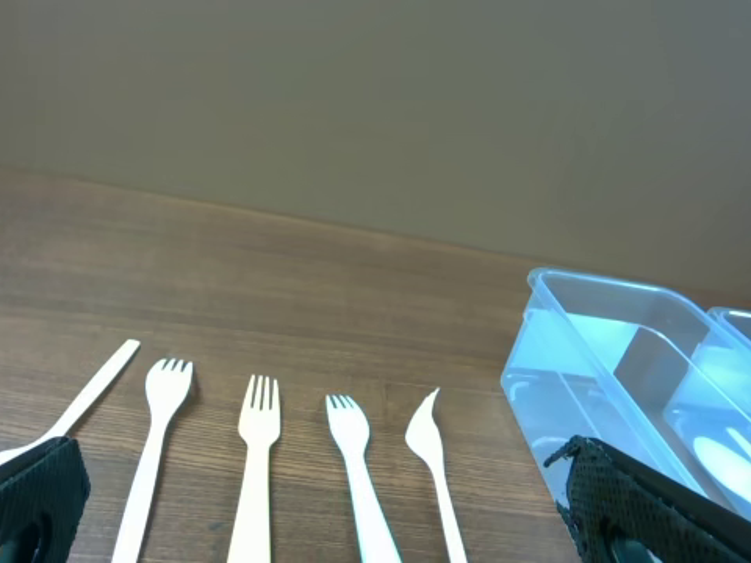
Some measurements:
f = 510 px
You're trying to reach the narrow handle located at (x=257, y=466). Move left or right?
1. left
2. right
1
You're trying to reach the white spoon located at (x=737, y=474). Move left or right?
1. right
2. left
1
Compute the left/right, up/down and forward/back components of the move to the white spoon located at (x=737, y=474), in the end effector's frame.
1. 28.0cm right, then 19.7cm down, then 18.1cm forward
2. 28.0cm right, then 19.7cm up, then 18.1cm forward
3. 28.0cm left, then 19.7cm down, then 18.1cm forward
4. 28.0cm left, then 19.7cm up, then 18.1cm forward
1
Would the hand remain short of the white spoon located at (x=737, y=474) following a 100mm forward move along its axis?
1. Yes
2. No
1
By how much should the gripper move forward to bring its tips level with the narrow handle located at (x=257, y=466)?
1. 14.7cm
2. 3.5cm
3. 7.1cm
1
